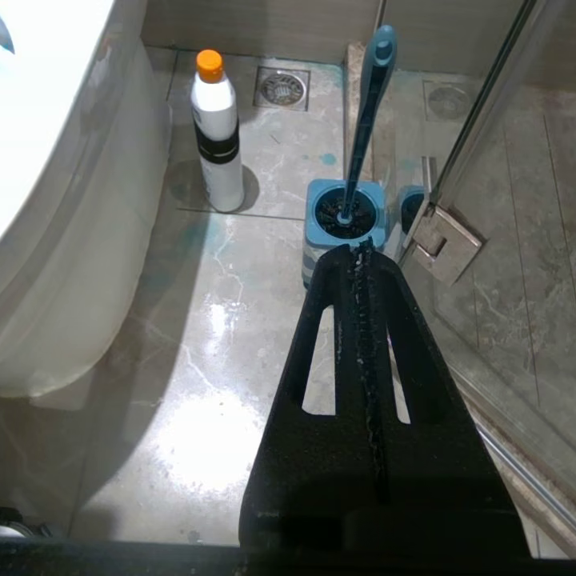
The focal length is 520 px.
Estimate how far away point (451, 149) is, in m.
0.43
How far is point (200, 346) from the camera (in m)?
0.75
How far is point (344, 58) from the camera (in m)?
0.99
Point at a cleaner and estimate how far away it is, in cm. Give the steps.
Location: (215, 133)
Opposite edges: (195, 134), (238, 127)
Size in pixels = sqrt((238 - 195)^2 + (134 - 127)^2) = 44 px
True size: about 5.9 cm
Depth = focal length * true size / size in pixels = 520 * 5.9 / 44 = 69.7 cm
